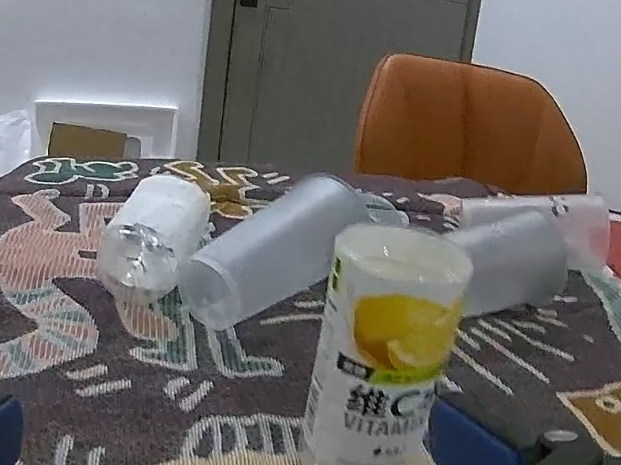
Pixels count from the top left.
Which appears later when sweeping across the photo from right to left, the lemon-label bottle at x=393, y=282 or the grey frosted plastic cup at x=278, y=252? The grey frosted plastic cup
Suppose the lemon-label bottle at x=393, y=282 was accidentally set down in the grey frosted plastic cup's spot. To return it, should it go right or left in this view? Right
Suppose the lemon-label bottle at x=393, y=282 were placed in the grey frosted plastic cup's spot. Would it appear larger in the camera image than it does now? No
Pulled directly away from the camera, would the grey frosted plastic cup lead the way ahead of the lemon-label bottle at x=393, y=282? Yes
